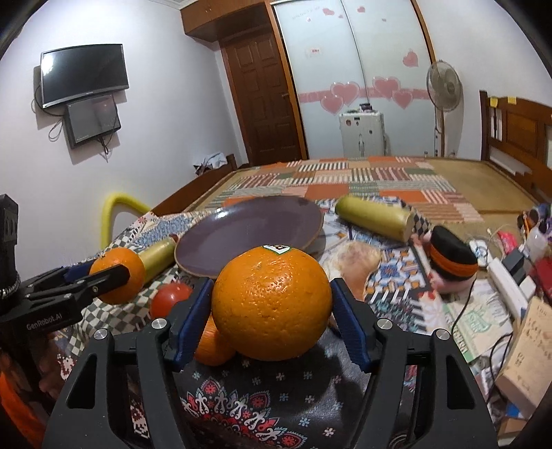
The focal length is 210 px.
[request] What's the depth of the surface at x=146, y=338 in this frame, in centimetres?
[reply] 6.3
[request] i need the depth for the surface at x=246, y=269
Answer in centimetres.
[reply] 10.0
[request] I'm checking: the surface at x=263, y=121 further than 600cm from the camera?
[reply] Nope
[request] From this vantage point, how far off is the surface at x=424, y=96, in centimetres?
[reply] 133.5
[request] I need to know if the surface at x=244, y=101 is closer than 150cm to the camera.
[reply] Nope
